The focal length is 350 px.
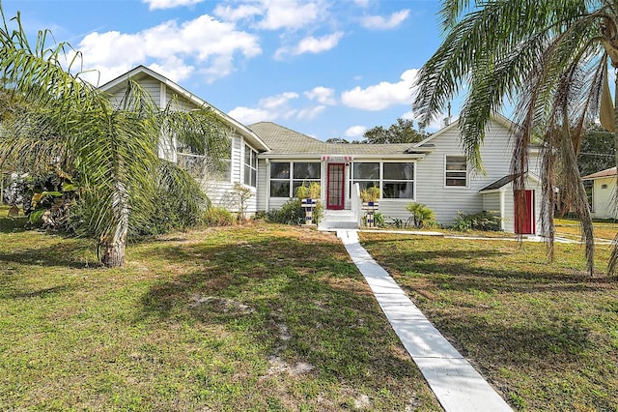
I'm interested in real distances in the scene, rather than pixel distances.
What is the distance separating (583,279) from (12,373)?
7703 millimetres

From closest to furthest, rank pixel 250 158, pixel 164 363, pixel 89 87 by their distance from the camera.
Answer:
pixel 164 363, pixel 89 87, pixel 250 158

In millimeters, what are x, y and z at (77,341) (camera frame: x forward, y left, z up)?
(3285, 2185, -1282)

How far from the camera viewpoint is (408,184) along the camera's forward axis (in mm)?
15523

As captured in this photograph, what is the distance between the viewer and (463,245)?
383 inches

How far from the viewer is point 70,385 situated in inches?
102

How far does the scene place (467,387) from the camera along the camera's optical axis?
2725 mm

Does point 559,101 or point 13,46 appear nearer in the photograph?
point 13,46

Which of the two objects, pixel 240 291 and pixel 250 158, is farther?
pixel 250 158

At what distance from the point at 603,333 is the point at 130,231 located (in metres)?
7.08

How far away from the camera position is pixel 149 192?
5.62 m

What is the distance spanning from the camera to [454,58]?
5887 millimetres

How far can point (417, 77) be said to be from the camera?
6.53 m

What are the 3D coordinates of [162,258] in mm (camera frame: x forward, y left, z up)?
(6973, 2933, -1055)

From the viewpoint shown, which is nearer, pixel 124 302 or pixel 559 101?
pixel 124 302

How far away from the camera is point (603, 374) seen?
2908mm

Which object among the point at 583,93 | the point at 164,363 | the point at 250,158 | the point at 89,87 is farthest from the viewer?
the point at 250,158

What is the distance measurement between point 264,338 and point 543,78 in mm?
5670

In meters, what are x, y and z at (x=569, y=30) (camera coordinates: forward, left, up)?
(5.14, -3.84, 2.59)

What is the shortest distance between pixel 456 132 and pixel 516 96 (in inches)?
377

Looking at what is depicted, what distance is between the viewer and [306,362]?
9.93ft

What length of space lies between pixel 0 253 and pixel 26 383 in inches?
241

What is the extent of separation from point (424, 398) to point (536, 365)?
49.8 inches
